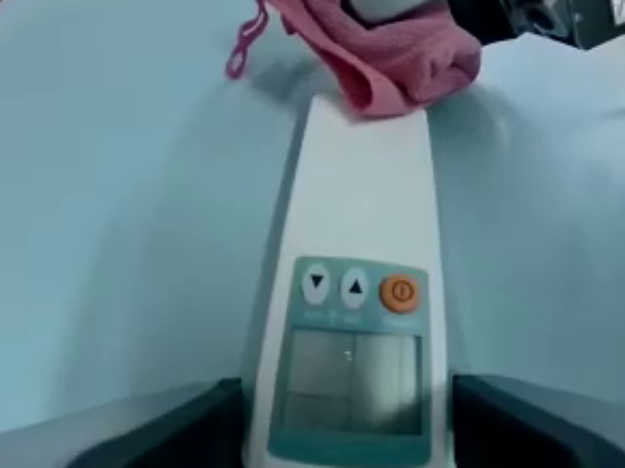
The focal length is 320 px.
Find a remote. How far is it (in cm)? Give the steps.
Location: (358, 242)
Edge pixels: (261, 299), (442, 299)
Apparent span = 442 − 261 = 181 px
True span ≈ 5.8 cm
Distance from the camera = focal length × true span ÷ apparent span = 320 × 5.8 ÷ 181 = 10.3 cm
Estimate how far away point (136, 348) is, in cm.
9.7
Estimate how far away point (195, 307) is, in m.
0.107
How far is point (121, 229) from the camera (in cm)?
11.8
